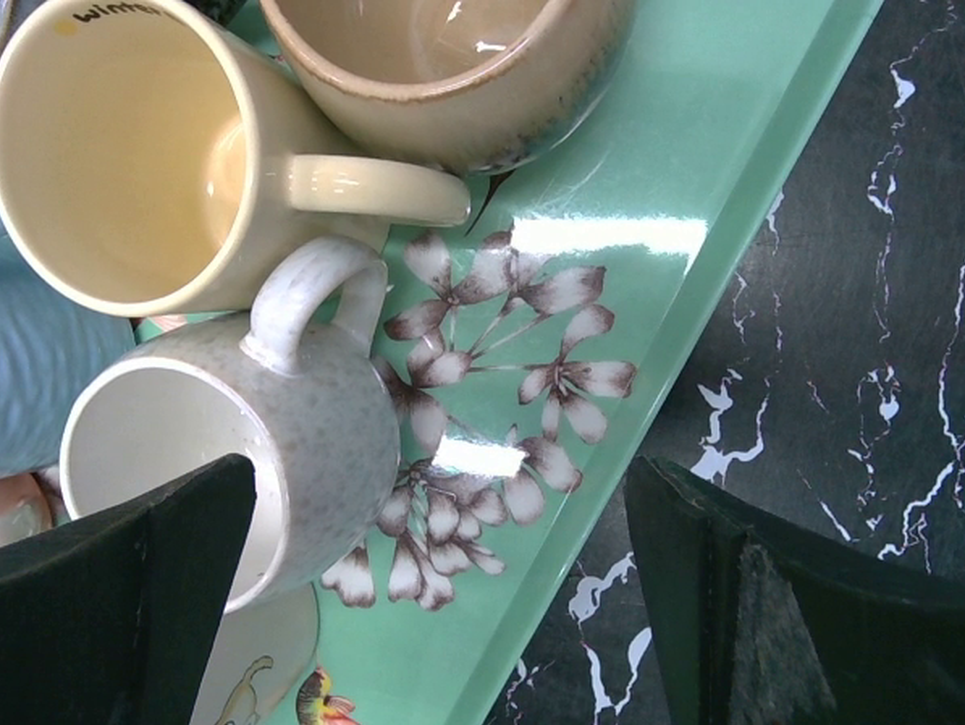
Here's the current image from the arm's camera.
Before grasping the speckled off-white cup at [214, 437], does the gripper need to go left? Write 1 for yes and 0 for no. 1
